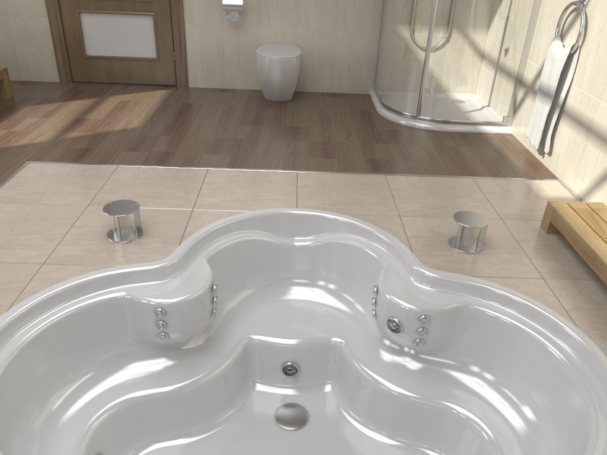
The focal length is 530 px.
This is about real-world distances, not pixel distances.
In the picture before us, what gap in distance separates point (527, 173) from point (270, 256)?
1639 mm

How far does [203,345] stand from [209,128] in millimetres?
1757

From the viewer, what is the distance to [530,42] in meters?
3.43

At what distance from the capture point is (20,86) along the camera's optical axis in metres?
4.23

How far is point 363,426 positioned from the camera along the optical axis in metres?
2.23

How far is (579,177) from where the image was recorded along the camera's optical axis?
2813mm

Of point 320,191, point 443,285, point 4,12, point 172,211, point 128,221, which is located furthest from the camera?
point 4,12

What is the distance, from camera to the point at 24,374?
5.83 feet

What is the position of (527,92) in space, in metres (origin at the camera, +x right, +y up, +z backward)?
(1.48, 0.90, -3.47)

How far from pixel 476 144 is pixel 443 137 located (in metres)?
0.23

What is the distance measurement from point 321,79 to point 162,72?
1.33 meters

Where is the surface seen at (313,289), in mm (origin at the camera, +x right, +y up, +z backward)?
(51, -306, -2599)

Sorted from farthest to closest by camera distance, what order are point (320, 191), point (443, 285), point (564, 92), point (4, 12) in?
point (4, 12), point (564, 92), point (320, 191), point (443, 285)

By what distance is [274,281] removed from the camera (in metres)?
2.60

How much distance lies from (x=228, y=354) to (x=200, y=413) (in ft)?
0.85

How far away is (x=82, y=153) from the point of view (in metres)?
3.08

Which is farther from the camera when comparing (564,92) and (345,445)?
(564,92)

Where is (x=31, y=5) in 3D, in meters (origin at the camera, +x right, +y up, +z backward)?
(-2.12, 1.73, -4.10)

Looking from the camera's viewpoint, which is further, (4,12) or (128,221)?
(4,12)

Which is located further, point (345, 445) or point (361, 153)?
point (361, 153)

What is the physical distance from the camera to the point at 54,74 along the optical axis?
172 inches

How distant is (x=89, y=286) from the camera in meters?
1.98

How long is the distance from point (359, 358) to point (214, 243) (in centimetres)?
81
